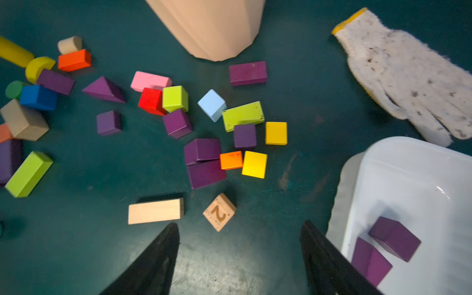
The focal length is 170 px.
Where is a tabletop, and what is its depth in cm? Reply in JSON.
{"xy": [306, 101], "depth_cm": 26.7}
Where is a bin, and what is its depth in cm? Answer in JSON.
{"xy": [420, 179], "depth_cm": 22.5}
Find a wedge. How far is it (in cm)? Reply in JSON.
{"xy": [103, 91], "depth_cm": 26.5}
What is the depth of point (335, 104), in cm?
26.3
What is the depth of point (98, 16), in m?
0.334
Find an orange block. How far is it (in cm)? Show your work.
Position in the image: (230, 160)
Endpoints: (220, 162), (242, 159)
Apparent span = sqrt((242 - 220)^2 + (162 - 159)^2) = 22 px
Real span ≈ 3.0 cm
Depth = focal length * real span / apparent span = 170 * 3.0 / 22 = 23.2 cm
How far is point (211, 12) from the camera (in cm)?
19.9
